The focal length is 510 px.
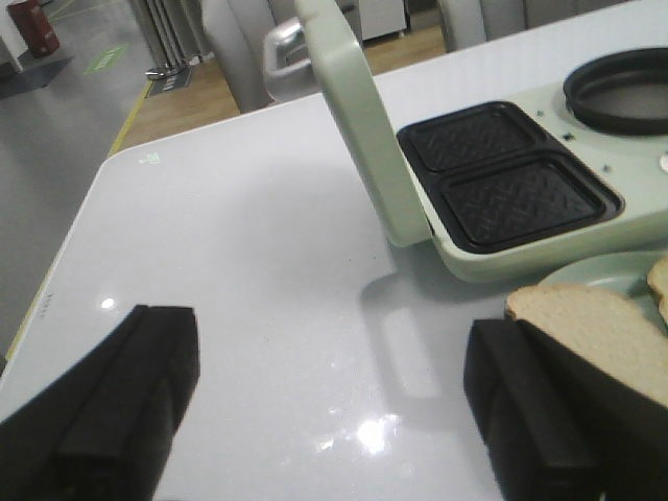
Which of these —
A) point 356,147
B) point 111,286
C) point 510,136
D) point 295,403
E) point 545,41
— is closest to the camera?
point 356,147

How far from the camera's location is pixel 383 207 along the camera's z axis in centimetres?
35.5

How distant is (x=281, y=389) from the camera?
0.421 metres

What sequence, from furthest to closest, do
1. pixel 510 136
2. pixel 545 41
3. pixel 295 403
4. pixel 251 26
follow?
pixel 251 26 > pixel 545 41 > pixel 510 136 > pixel 295 403

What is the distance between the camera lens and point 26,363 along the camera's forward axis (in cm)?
52.1

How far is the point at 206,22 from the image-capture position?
4.877 feet

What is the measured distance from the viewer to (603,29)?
2.691 ft

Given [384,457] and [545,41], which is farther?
[545,41]

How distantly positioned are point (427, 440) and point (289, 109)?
641 millimetres

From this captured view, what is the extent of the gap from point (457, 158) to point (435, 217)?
102 mm

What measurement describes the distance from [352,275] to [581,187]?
220 millimetres

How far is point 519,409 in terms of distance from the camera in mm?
82

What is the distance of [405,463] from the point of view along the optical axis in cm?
34.8

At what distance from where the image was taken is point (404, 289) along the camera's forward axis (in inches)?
18.63

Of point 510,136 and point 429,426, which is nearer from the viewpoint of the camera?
point 429,426

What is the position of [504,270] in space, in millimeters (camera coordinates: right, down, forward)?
(134, 34, 405)

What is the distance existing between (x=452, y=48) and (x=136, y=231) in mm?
914

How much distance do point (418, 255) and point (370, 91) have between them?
233mm

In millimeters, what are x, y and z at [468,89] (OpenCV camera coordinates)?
(199, -206, 766)

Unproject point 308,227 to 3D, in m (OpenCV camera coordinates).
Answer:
(-0.031, 0.000, 0.591)

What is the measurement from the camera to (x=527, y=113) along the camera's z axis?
545 mm

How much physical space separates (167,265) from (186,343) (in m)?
0.525

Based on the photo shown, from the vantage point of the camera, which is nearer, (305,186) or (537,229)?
(537,229)
